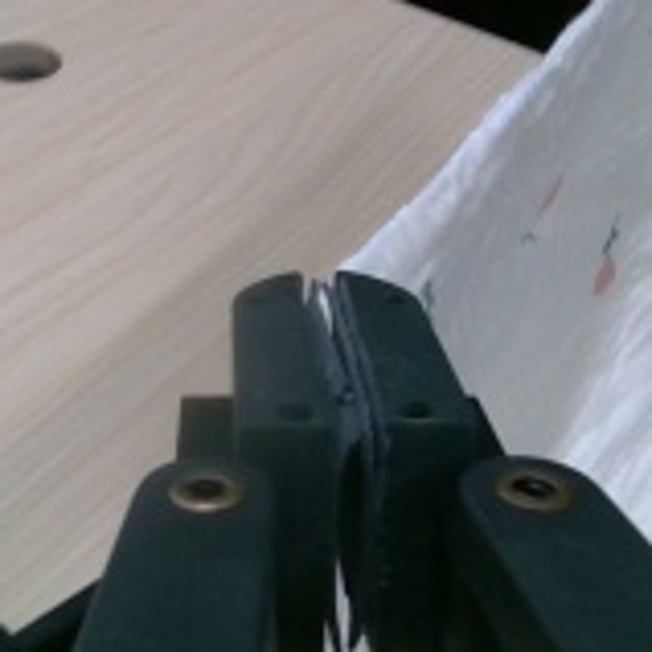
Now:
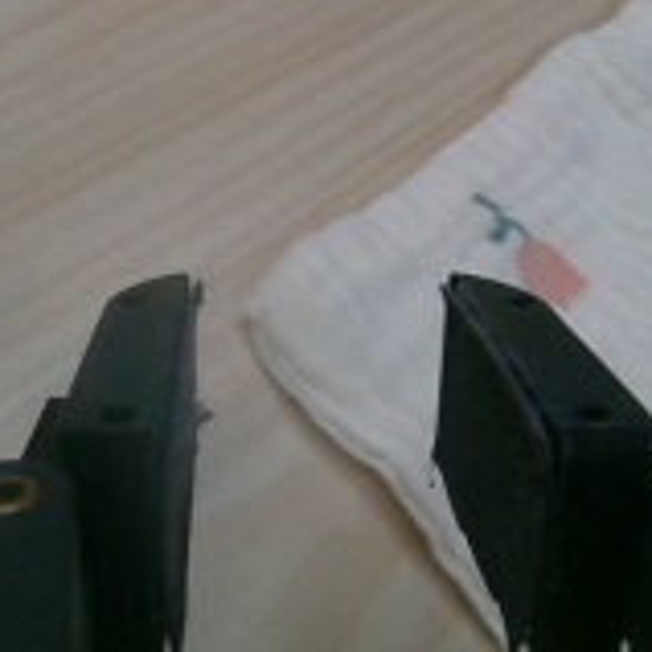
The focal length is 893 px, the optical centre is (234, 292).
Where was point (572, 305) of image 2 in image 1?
hidden
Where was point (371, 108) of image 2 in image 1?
[33, 463]
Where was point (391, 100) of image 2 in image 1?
[47, 454]
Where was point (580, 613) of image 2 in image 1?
on the gripper
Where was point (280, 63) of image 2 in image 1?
out of view
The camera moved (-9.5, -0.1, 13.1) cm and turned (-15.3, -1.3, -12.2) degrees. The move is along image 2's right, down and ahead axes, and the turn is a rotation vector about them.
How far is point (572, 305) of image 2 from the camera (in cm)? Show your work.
Match in image 1: hidden, so can't triangulate
Depth by eye ~ 17.2 cm
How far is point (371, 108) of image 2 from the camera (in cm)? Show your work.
Match in image 1: (33, 463)
Lens distortion: small
Without the rotation = (33, 463) rotated by (15.3, 1.3, 12.2) degrees = (50, 180)
Disparity in x = 50 - 371 = -321 px
Pixels from centre = 50 - 234 = -184 px
Depth = (focal length * move right - pixels from centre * move ahead) / disparity = (893 * (-9.5) - (-184) * 13.1) / (-321) = (-8483.5 - (-2410.4)) / (-321) = -6073.1 / (-321) = 18.9 cm
